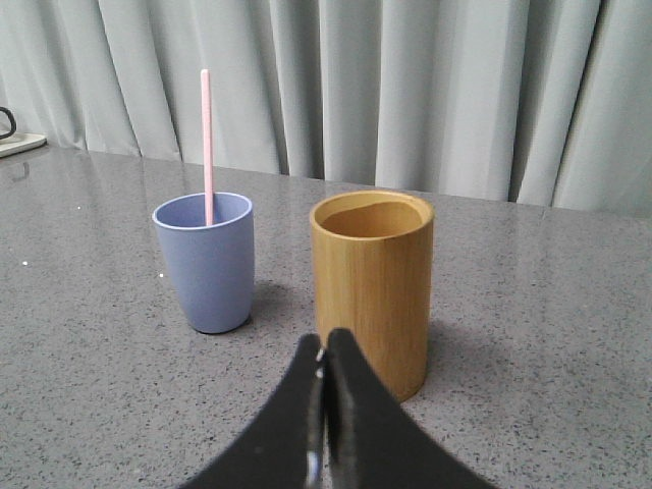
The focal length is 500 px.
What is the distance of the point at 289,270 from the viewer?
52.4cm

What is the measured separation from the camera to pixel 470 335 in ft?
1.352

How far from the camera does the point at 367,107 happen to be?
74.8 cm

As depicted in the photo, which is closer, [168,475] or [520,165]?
[168,475]

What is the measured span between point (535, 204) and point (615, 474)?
423mm

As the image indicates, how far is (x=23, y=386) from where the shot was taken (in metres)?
0.378

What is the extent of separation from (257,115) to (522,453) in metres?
0.621

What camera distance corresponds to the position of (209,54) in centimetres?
77.1

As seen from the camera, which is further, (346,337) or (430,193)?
(430,193)

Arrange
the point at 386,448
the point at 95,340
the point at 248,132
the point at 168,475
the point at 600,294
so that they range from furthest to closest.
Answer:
the point at 248,132
the point at 600,294
the point at 95,340
the point at 168,475
the point at 386,448

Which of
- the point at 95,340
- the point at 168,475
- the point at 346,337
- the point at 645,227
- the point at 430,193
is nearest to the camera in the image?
the point at 346,337

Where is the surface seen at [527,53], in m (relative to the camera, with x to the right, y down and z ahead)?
(0.250, -0.219, 0.618)

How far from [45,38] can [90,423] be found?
0.828 metres

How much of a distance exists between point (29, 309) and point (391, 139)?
1.599 ft

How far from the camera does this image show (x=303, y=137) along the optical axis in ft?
2.583

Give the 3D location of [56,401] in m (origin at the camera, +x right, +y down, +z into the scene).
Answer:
(-0.191, 0.121, 0.362)

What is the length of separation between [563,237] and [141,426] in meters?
0.470

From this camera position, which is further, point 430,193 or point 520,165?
point 430,193

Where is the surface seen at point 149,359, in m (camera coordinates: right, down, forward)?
(-0.138, 0.100, 0.401)

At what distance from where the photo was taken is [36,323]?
453 millimetres

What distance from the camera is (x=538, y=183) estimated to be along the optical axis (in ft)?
2.125

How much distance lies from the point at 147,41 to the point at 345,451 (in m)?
0.871

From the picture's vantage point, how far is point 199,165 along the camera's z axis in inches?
34.32
